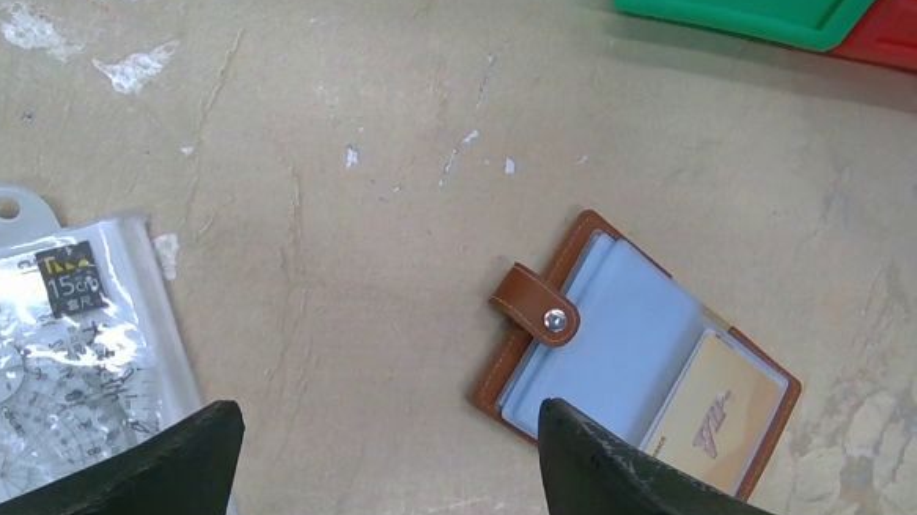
| fingertip plane to the wallet at (607, 336) (inches) | 3.7 |
| end effector tip to the tan card at (713, 424) distance (inches) | 8.4 |
| lateral correction for the wallet at (607, 336) | right |
